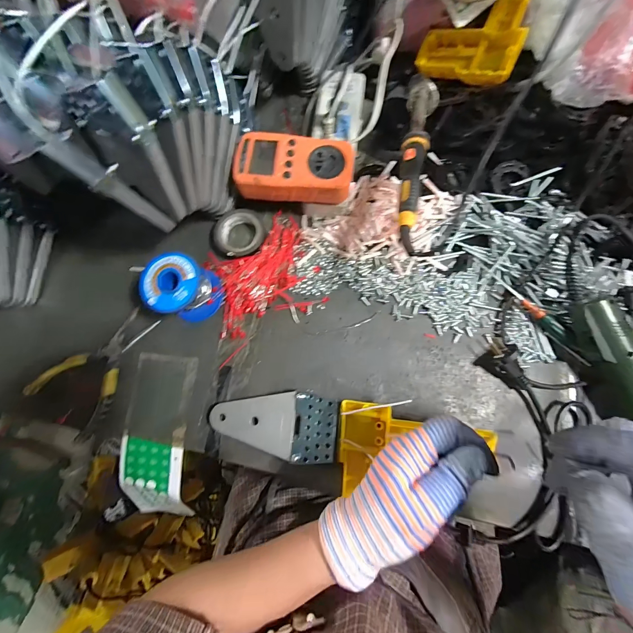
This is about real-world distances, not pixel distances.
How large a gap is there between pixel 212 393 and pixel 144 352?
0.095 m

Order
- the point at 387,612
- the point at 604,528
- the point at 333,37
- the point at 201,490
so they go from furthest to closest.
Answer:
1. the point at 201,490
2. the point at 333,37
3. the point at 387,612
4. the point at 604,528

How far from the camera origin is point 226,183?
1.140 feet

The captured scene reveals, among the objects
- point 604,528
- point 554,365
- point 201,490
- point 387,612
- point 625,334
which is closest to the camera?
point 604,528

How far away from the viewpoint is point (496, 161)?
1.239ft

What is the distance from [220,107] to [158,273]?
176 mm

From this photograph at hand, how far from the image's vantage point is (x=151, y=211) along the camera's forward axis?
0.904 ft

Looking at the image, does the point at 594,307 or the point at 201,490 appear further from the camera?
the point at 201,490

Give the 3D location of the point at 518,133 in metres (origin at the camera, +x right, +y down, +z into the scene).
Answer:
(0.242, -0.220, 0.366)

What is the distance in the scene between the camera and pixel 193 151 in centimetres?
27.9

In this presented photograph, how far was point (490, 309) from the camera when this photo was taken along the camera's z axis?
35.7cm

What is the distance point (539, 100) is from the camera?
1.188 ft

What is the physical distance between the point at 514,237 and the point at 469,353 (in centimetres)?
14.8

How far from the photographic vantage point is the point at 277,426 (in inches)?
12.38

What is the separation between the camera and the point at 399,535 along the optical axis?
0.625 feet

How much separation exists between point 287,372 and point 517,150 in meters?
0.390

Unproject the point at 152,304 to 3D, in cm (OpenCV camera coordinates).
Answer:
(-16.6, -1.2, 30.4)

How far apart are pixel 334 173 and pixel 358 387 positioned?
9.27 inches

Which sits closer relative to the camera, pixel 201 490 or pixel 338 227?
pixel 338 227

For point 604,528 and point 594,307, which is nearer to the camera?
point 604,528

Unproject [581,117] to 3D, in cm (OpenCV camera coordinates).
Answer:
(29.9, -22.4, 34.5)

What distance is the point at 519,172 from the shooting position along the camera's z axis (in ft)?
1.255

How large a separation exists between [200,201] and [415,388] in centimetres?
31.0
